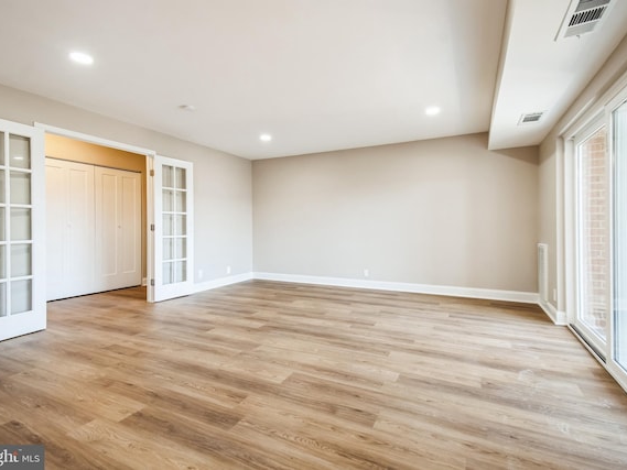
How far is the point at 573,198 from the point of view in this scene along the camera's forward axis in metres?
3.21

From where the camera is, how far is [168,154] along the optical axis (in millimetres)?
4823

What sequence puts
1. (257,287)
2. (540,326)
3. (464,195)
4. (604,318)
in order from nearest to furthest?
1. (604,318)
2. (540,326)
3. (464,195)
4. (257,287)

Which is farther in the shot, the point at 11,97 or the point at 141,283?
the point at 141,283

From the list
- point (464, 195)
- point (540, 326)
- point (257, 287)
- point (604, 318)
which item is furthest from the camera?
point (257, 287)

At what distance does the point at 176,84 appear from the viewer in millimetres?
3117

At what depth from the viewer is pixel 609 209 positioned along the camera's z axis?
2.27 m

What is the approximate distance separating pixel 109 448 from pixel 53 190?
4.79 metres

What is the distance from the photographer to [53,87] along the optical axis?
318cm

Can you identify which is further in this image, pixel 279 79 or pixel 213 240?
pixel 213 240

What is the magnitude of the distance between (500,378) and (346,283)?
11.7ft

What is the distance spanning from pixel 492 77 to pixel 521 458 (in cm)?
303

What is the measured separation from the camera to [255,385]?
2179mm

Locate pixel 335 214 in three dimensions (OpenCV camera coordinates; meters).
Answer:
(0.43, -0.40, 5.79)

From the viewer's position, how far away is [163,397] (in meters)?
2.03

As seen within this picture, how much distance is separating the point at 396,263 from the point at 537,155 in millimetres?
2615

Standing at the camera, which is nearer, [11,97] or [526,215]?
[11,97]

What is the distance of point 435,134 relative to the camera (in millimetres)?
4705

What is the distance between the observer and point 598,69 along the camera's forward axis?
2.26m

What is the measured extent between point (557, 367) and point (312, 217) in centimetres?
436

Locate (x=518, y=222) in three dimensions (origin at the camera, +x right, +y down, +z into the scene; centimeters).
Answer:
(306, -18, 446)

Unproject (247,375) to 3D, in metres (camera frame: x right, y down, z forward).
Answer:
(-0.50, 1.08, 2.33)

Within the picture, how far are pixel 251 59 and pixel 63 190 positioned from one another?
4.24 m
